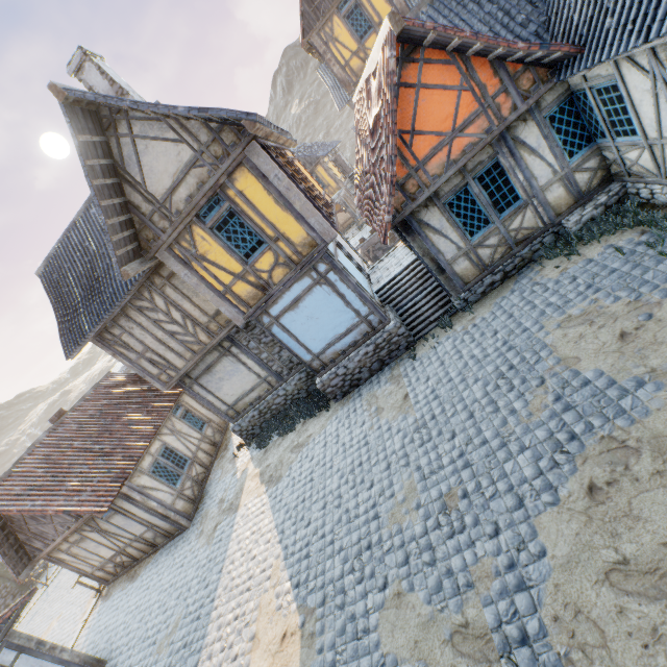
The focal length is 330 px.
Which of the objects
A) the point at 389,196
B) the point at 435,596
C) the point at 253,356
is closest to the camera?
the point at 435,596

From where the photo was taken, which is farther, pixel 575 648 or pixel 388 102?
pixel 388 102

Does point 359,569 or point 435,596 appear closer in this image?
point 435,596

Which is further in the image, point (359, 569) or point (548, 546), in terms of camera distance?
point (359, 569)

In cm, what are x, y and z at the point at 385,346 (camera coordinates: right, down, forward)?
(158, 40, 1019)

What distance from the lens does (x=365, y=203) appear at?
11.3 meters

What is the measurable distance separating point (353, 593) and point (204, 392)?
9.23 metres

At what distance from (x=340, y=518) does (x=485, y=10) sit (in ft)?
39.4

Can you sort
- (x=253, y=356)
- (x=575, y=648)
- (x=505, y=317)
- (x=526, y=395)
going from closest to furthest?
1. (x=575, y=648)
2. (x=526, y=395)
3. (x=505, y=317)
4. (x=253, y=356)

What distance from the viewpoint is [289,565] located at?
25.3 ft

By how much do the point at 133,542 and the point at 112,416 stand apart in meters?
5.17

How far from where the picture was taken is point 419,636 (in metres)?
4.93

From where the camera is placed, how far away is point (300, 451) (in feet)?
35.1

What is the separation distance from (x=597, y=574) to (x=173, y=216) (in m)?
10.5

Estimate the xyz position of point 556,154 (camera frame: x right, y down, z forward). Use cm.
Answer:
(527, -423, 790)

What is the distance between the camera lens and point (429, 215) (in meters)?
8.52

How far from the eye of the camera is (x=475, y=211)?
334 inches

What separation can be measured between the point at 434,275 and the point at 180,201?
278 inches

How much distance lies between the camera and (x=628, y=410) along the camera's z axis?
4.99 meters

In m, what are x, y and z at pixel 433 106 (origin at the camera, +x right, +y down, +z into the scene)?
(2.09, -4.77, 7.02)

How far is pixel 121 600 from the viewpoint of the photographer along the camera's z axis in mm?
12500

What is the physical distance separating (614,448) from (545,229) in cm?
602

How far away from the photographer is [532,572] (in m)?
4.50
